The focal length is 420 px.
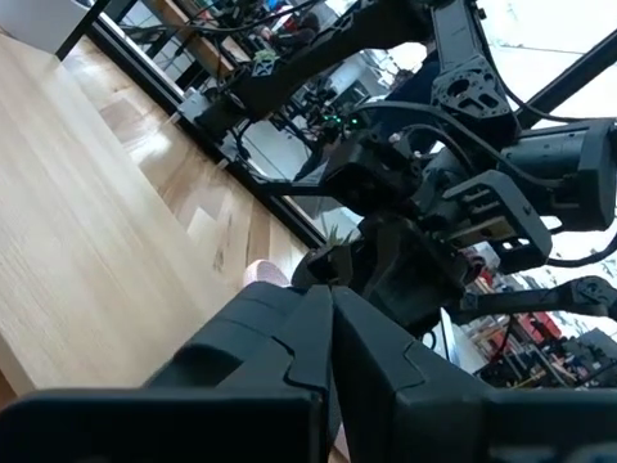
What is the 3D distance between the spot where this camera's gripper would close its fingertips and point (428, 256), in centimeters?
19.0

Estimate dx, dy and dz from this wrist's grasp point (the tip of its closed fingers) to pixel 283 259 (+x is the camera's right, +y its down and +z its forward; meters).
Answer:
(-0.048, 0.024, 0.558)

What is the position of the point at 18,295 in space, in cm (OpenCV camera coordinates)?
(-14.1, 3.1, 19.7)

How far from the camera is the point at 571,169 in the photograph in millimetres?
298

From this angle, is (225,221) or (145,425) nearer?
(145,425)

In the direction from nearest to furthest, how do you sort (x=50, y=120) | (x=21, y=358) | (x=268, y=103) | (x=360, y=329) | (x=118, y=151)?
1. (x=360, y=329)
2. (x=21, y=358)
3. (x=50, y=120)
4. (x=118, y=151)
5. (x=268, y=103)

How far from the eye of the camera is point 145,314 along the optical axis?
0.261m

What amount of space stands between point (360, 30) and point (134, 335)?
498mm

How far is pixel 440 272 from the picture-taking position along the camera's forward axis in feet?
0.922

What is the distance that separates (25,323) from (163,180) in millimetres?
341

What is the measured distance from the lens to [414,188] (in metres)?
0.302

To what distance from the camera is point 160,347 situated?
0.823ft

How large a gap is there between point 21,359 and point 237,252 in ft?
1.201

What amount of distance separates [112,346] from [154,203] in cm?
16.3

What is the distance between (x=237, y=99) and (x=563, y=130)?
51.1 centimetres

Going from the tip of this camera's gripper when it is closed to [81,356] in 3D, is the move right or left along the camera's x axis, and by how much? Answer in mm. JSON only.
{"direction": "left", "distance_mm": 121}

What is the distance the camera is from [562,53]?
3562 millimetres

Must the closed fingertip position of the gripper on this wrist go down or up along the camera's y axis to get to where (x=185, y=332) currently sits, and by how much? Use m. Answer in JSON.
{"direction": "down", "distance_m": 0.048}

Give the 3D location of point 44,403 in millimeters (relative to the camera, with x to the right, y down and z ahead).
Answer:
(-21, 14, 32)

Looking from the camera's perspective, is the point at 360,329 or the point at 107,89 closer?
the point at 360,329

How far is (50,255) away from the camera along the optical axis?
23.0cm

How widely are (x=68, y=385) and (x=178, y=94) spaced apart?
64.7cm

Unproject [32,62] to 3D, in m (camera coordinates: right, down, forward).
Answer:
(-0.235, -0.144, 0.347)

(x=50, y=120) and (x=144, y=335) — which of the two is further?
(x=50, y=120)

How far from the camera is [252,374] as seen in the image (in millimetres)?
61

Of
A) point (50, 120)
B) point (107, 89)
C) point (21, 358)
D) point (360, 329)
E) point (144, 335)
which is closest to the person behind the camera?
point (360, 329)

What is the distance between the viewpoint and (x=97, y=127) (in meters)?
0.363
